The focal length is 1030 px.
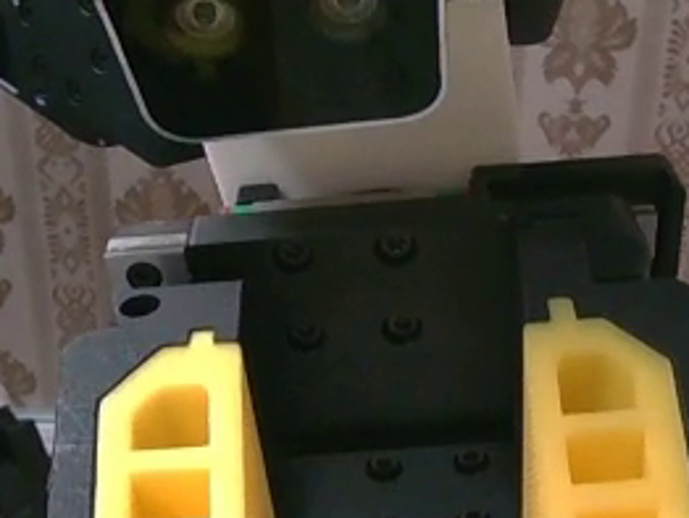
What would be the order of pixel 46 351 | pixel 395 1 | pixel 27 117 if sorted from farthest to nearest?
pixel 46 351 → pixel 27 117 → pixel 395 1

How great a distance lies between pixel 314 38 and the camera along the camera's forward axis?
13.3cm

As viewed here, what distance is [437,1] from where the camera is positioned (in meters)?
0.130

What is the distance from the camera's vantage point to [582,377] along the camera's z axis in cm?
14.3

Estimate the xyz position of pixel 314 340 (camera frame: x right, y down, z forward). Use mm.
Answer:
(-5, 14, 172)

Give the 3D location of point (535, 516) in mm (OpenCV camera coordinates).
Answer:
(25, 34, 131)

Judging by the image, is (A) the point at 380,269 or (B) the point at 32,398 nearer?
(A) the point at 380,269

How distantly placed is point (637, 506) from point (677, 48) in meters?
0.610

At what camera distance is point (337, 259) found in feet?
0.544

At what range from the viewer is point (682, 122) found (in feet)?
2.285

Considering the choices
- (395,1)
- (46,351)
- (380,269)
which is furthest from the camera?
(46,351)

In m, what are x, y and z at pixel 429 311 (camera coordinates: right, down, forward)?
(0.014, 0.009, 0.169)

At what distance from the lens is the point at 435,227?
165mm

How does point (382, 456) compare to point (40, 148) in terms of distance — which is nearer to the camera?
point (382, 456)

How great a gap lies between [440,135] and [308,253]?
0.032 meters

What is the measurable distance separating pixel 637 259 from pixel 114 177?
60.7cm

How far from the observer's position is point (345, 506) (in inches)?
7.14

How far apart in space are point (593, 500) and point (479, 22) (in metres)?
0.077

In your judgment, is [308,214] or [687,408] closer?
[687,408]

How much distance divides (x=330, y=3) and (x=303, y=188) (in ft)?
0.183

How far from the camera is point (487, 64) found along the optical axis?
0.554ft

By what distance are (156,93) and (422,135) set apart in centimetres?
5.3

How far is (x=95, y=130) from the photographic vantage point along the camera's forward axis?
0.292m
